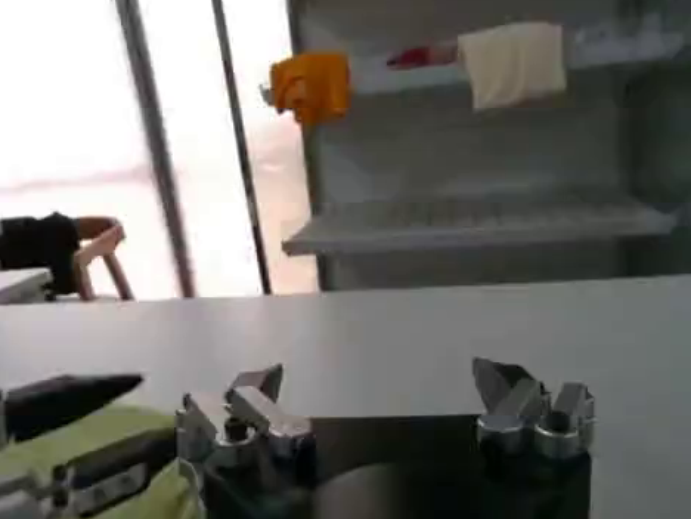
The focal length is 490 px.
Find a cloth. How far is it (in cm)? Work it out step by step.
Pixel: (513, 55)
Endpoints: (468, 74), (563, 52)
Apparent size = √((563 - 468)² + (74 - 52)²) = 98 px
True size ≈ 19.4 cm
Depth = focal length × true size / apparent size = 490 × 19.4 / 98 = 97.0 cm
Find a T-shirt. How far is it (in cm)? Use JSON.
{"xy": [24, 243], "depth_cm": 178.4}
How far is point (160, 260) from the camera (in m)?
2.074
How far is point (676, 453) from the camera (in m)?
0.301
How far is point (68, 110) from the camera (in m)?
1.948
